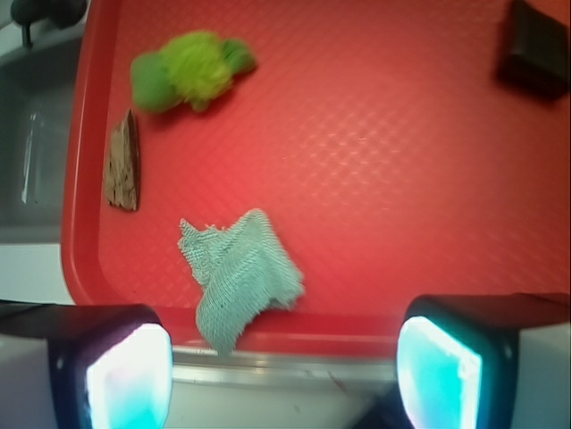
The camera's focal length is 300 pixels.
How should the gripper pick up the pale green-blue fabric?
Pinch a raised fold of the fabric and lift it gently.
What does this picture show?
A robot gripper's view of a red tray holding a few small objects, including a piece of fabric, a green plush-like item, a brown wood-like piece and a dark block.
Estimate the distance between the camera and the blue cloth @ <240, 277>.
178 millimetres
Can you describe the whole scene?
A red tray with a textured surface fills most of the view, with a few small items spread across it. Two gripper fingers with glowing bluish-white pads reach in at the bottom corners. Beyond the tray's left side there is a grey basin-like area.
